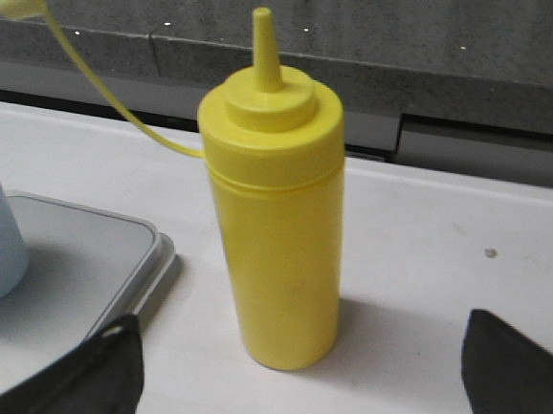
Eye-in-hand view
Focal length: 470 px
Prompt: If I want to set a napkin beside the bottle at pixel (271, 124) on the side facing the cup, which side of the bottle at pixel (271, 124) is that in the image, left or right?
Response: left

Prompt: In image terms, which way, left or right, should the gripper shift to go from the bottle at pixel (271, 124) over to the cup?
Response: left

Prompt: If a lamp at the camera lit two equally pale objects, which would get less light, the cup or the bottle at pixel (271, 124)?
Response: the cup

